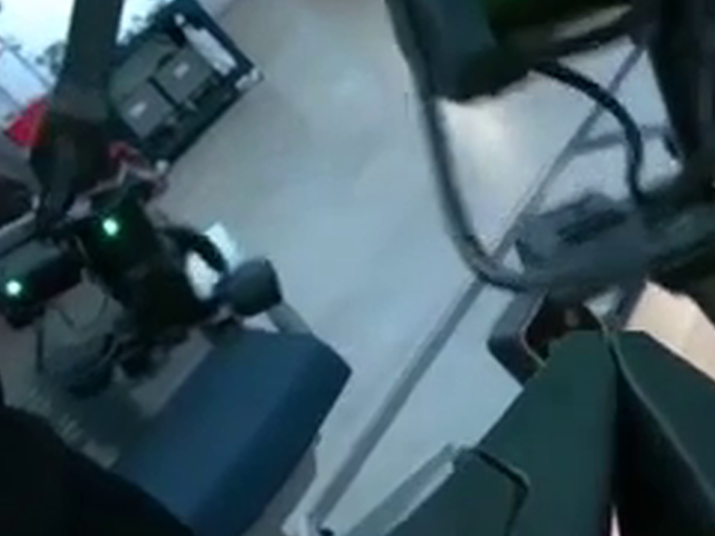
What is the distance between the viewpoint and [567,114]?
2.879 m

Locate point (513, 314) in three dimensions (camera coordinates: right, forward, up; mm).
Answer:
(79, 476, -23)

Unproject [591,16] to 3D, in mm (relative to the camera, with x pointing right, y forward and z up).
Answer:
(72, 285, 77)

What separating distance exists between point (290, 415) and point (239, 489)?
130 mm

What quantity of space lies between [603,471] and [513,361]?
1.311 feet

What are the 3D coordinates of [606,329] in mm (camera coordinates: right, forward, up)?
(127, 482, -31)

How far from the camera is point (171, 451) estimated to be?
1.689 meters

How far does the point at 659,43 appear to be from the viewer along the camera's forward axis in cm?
30.2

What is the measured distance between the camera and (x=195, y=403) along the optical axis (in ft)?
5.802

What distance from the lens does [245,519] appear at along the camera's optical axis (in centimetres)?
151.3

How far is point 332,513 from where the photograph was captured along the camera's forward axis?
218.5 centimetres

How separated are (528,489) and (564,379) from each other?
0.023 metres

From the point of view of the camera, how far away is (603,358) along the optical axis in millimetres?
94

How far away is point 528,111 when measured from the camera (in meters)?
3.124

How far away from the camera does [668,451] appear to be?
0.252 ft
